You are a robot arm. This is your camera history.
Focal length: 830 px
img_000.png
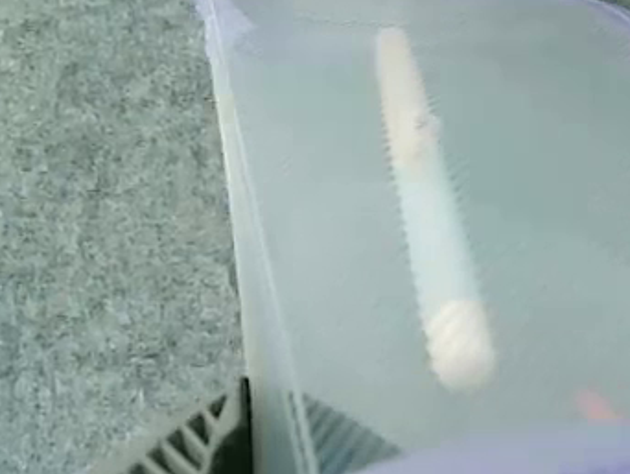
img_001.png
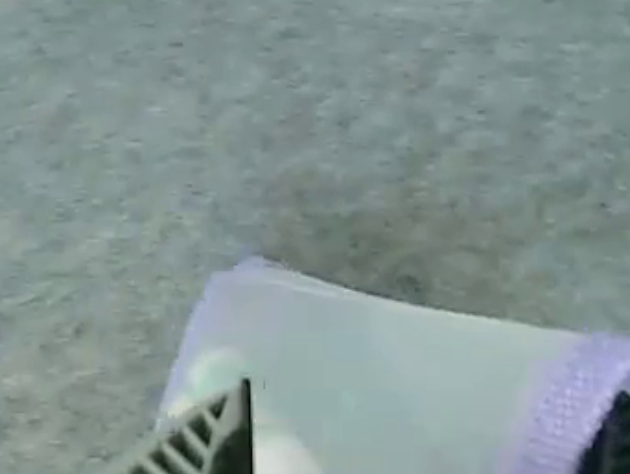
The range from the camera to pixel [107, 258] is 36.7 cm.
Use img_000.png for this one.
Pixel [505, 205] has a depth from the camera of 23.9 cm.
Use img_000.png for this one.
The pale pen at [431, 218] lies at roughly 23.2 cm from the camera.
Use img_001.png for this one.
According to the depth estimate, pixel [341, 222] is 37.9 cm from the camera.
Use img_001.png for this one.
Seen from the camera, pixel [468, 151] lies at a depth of 39.9 cm.
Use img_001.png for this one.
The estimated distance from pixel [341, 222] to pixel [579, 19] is 18.0 cm.
